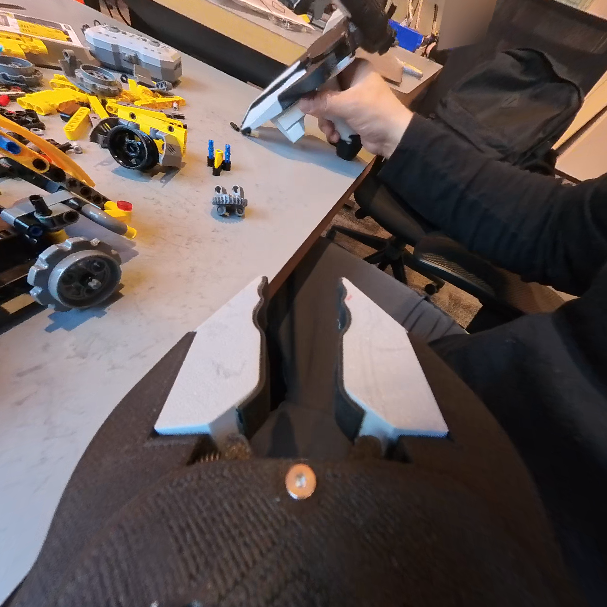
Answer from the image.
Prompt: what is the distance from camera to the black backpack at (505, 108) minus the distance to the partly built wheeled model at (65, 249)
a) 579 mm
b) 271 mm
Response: a) 579 mm

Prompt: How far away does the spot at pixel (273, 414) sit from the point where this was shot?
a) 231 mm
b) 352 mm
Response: a) 231 mm

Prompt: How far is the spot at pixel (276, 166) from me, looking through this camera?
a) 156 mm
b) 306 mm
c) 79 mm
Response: b) 306 mm

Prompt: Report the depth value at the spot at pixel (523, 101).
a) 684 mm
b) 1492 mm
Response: a) 684 mm

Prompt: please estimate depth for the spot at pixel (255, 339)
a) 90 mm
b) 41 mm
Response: a) 90 mm

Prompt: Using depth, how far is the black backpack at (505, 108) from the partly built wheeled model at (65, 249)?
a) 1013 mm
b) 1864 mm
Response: a) 1013 mm

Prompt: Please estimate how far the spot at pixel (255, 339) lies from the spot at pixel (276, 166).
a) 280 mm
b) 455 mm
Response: a) 280 mm

